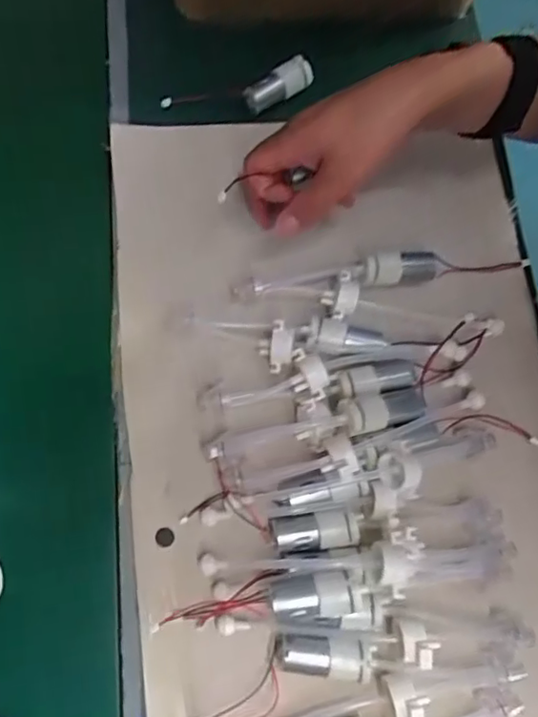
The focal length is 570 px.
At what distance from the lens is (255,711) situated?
1.228 ft

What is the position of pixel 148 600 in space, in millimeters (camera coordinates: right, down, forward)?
(-85, 170, 389)

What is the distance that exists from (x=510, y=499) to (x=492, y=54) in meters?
0.315

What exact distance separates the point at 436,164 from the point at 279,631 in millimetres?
397

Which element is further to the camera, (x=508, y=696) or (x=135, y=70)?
(x=135, y=70)

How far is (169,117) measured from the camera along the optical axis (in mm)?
494

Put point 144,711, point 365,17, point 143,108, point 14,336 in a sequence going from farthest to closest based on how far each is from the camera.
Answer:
1. point 14,336
2. point 365,17
3. point 143,108
4. point 144,711

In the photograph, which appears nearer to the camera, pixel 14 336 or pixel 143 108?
pixel 143 108

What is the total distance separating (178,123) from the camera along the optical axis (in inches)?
19.59

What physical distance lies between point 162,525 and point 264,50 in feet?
1.400

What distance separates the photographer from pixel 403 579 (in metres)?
0.367

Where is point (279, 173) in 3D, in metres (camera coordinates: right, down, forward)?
(0.006, -0.141, 0.436)

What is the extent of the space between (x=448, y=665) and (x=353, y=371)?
0.211m

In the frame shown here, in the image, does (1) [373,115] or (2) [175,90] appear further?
(2) [175,90]

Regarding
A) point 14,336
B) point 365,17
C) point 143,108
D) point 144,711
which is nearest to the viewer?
point 144,711

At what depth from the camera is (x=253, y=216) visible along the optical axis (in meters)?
0.482

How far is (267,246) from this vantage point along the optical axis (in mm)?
489

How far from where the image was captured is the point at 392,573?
366 millimetres

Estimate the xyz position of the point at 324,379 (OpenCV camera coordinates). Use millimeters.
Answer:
(40, 16, 423)

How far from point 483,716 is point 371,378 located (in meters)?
0.237

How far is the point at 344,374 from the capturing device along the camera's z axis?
43.4 centimetres

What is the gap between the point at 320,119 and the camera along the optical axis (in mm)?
407

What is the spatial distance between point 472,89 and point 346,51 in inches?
7.69
